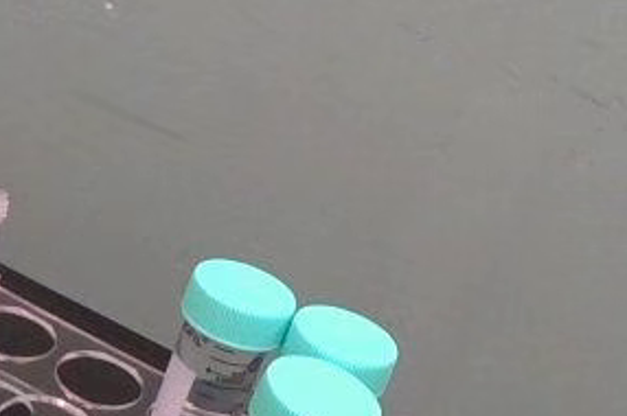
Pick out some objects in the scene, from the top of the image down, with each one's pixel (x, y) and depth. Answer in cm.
teal plastic cap: [240, 305]; 25.3 cm
teal plastic cap: [354, 342]; 25.7 cm

